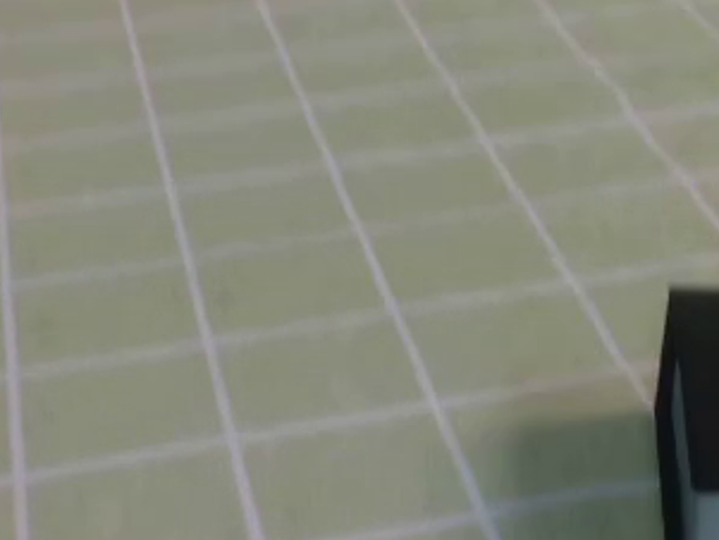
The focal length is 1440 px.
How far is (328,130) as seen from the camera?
47.9 cm

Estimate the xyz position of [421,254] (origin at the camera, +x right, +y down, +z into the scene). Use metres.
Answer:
(0.018, -0.004, 0.415)

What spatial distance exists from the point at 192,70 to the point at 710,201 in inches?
7.60

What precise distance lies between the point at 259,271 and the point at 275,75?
0.120 meters

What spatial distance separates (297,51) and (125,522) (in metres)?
0.238

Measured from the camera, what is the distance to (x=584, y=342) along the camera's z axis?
377 mm

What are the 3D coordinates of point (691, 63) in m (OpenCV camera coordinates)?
(0.113, -0.070, 0.499)

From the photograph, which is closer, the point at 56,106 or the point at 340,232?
the point at 340,232

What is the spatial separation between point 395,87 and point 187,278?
124 mm

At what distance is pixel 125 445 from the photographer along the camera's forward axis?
0.356m

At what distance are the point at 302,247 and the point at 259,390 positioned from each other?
0.216 ft

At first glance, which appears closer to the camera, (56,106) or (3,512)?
(3,512)

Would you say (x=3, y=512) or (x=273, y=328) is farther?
(x=273, y=328)

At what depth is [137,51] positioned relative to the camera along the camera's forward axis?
53.4cm

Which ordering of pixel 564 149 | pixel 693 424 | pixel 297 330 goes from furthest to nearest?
pixel 564 149, pixel 297 330, pixel 693 424

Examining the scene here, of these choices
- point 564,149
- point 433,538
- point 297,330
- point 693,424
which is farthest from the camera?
point 564,149

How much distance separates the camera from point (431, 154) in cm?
46.2

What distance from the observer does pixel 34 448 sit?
35.7cm

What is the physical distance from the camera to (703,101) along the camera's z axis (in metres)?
0.477

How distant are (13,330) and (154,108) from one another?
0.409ft

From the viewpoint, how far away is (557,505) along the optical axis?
328 mm

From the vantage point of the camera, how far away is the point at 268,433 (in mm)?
356

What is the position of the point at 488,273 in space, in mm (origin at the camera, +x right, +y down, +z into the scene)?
(36, 1, 405)
